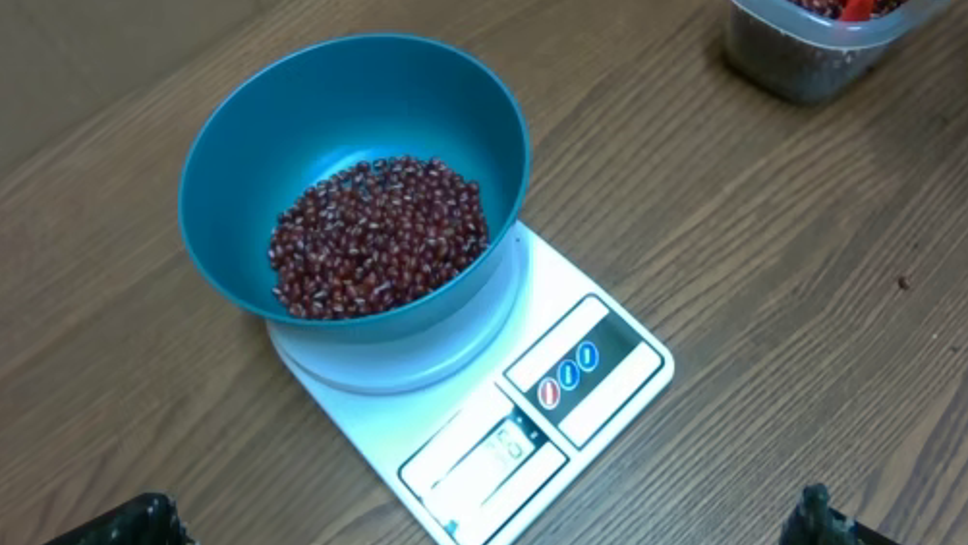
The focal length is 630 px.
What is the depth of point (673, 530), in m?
0.305
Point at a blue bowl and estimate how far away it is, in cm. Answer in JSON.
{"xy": [377, 95], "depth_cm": 35.4}
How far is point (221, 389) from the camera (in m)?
0.362
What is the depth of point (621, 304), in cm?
36.2
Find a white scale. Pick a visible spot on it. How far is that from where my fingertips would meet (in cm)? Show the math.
Where the fingertips would meet: pixel (483, 530), depth ≈ 9.5 cm
White scale: pixel (480, 406), depth ≈ 32.1 cm
Forward = object depth - fingertip depth = 32.1 - 9.5 = 22.6 cm
Right of the fingertips ≈ -0.4 cm
Down from the fingertips ≈ 1.6 cm
Distance = sqrt(forward^2 + right^2 + down^2) = sqrt(22.6^2 + (-0.4)^2 + 1.6^2) = 22.7 cm
